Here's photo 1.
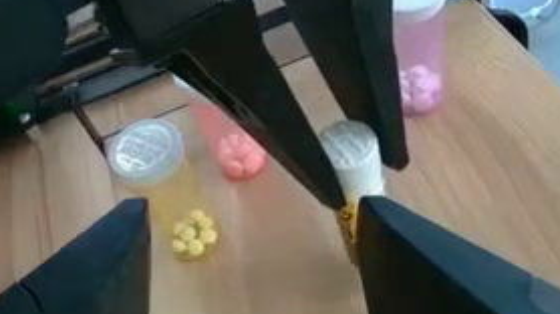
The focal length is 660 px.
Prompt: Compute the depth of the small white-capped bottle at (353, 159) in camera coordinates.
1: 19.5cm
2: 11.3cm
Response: 1

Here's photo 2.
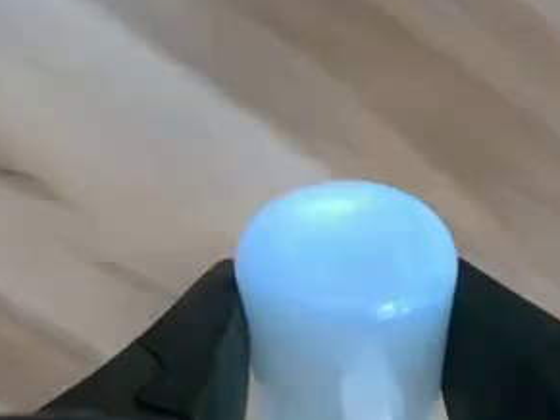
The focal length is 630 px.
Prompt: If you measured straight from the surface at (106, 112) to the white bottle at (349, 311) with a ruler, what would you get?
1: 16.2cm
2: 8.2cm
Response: 2

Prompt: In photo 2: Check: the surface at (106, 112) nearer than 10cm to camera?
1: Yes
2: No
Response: 2

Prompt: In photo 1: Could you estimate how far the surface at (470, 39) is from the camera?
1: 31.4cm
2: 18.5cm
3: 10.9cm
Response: 1

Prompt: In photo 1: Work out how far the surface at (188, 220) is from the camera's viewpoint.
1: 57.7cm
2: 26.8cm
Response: 2

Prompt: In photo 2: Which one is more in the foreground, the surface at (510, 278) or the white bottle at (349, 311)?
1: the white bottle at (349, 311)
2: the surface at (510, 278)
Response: 1

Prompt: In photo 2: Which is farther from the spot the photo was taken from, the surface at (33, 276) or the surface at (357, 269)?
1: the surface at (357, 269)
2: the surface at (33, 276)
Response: 2

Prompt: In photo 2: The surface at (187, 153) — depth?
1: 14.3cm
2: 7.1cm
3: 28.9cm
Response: 1

